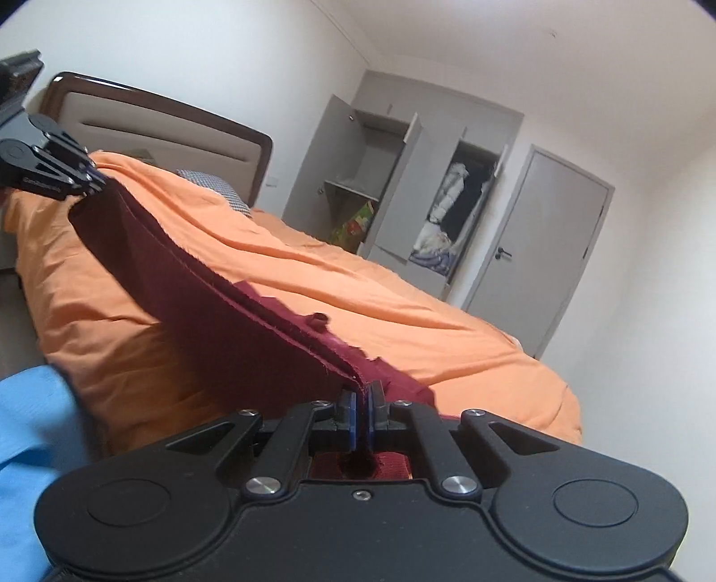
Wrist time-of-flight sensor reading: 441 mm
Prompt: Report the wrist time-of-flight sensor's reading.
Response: The wrist time-of-flight sensor reads 441 mm.

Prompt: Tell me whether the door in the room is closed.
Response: Yes, the door is closed.

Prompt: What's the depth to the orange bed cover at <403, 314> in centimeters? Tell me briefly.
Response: Roughly 92 centimetres.

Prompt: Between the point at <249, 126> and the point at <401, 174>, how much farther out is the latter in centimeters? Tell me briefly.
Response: Roughly 76 centimetres farther from the camera.

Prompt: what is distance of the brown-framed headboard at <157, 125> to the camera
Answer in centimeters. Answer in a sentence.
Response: The camera is 146 centimetres from the brown-framed headboard at <157, 125>.

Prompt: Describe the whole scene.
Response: This is a bedroom with white walls, a grey door and a grey wardrobe standing partly open with clothes inside. A bed with an orange cover and a padded headboard fills the middle of the view. Two black grippers, one in front and one at the left edge, are handling a dark red cloth beside the bed.

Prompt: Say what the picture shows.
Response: A gripper holds up part of a dark red cloth over a bed with an orange cover, while another gripper holds it at the left.

